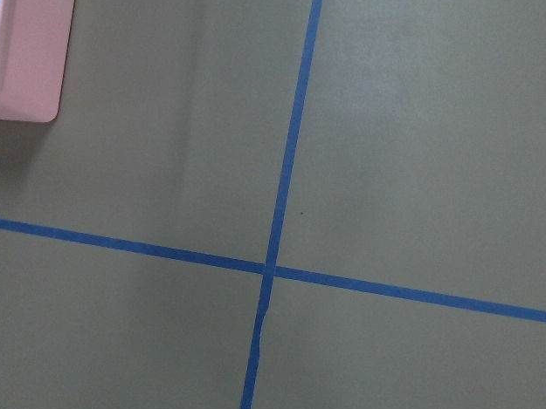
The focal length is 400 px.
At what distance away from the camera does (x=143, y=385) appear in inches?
14.53

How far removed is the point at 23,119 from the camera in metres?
0.38

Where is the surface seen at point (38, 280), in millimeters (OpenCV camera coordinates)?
(-223, 72, 383)

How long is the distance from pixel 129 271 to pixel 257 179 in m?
0.15

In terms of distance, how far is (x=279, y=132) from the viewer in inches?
15.14

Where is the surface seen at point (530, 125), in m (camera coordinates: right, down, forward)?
(0.239, -0.074, 0.373)

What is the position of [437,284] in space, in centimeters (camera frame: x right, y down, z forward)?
(14.8, 7.3, 36.4)

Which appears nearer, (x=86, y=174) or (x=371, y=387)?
(x=371, y=387)

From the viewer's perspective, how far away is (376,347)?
362 mm

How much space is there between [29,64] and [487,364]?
475mm

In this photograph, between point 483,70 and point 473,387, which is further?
point 483,70

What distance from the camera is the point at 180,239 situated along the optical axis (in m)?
0.38

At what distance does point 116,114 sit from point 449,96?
0.32 meters

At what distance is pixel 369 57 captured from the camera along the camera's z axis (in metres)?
0.39

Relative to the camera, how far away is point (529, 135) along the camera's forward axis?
1.221 feet

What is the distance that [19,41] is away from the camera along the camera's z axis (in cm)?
32.5

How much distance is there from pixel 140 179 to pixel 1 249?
0.15 meters

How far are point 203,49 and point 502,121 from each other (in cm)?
29.2

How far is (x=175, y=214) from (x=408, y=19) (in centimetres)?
29.2

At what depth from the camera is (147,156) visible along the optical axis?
1.276 feet
